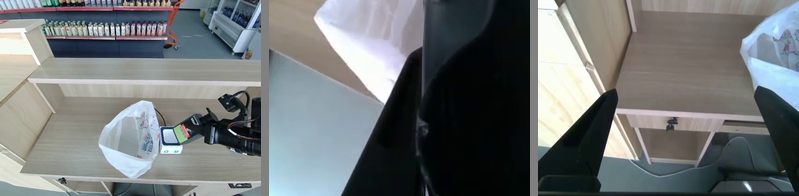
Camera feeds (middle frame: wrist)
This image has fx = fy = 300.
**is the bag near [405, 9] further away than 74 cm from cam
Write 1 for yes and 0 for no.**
0

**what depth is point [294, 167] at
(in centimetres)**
185.3 cm.

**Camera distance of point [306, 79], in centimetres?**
187.6 cm.

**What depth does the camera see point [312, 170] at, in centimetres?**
175.3 cm.

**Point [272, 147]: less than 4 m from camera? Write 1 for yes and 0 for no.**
1

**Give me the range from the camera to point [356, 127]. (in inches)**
62.6 in.

